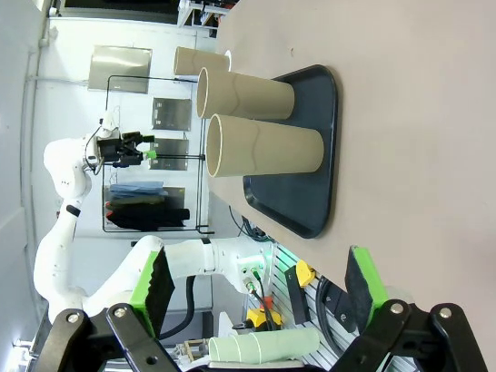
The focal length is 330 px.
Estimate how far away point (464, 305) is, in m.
0.239
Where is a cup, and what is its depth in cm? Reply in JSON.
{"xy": [226, 93], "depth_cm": 50.4}
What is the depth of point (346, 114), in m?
0.429
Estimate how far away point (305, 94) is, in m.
0.524
